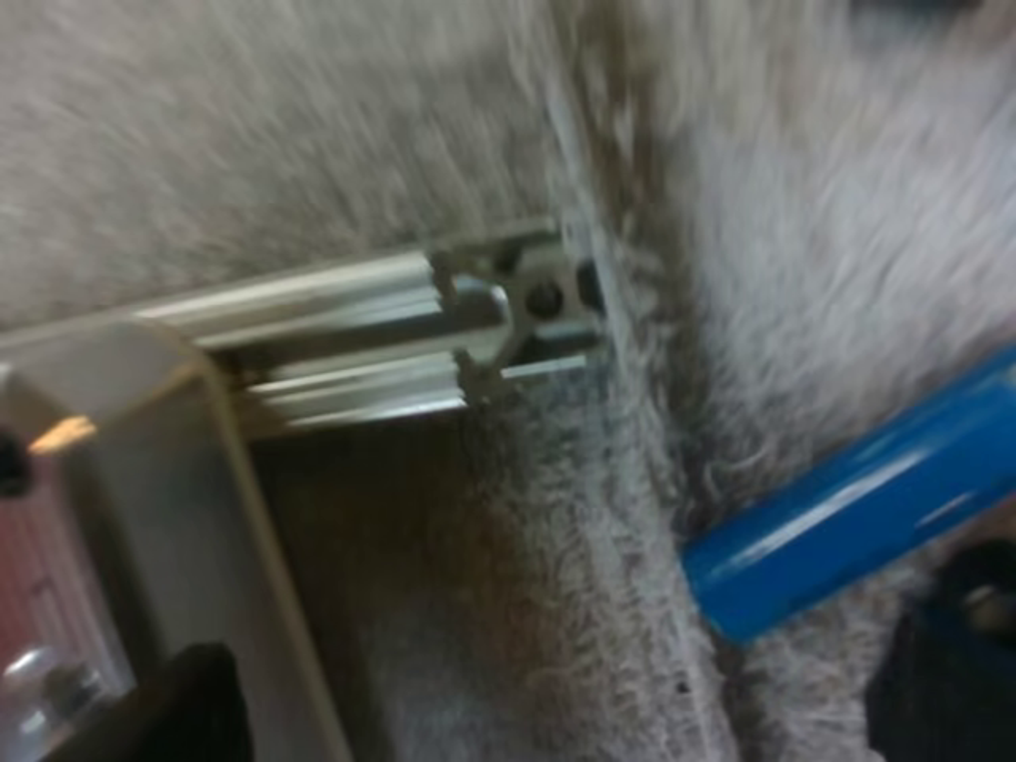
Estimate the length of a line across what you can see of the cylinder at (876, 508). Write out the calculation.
Physical size ≈ 1.7 cm
Opposite edges: (842, 452), (904, 553)
Size in pixels = √((904 - 842)² + (553 - 452)²) = 119 px
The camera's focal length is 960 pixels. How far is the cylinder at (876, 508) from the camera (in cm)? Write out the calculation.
Depth = focal length · physical size / size in pixels = 960 · 1.7 / 119 = 13.7 cm
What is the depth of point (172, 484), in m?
0.139
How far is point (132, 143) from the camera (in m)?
0.171
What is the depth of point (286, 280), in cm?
16.0
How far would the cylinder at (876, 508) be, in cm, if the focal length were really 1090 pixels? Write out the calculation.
Depth = focal length · physical size / size in pixels = 1090 · 1.7 / 119 = 15.6 cm
